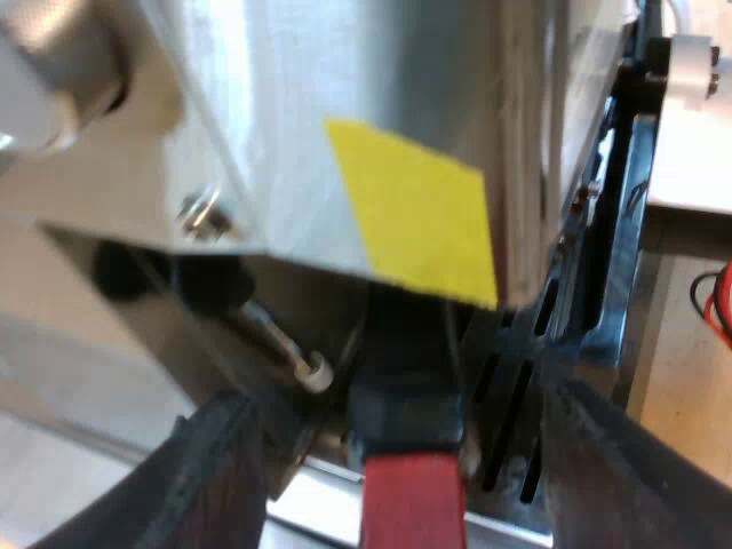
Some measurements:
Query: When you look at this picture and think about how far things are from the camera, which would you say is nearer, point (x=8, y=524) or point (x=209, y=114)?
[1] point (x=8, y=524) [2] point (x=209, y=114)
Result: [2]
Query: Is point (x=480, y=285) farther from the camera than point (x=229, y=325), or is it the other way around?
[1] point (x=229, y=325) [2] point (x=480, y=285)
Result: [1]
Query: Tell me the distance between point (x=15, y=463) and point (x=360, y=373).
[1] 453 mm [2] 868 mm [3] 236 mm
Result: [3]
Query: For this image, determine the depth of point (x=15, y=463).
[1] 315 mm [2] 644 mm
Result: [1]
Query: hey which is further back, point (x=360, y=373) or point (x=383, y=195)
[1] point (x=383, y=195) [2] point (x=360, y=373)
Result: [2]
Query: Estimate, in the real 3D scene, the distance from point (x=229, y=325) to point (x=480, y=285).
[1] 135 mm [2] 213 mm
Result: [1]
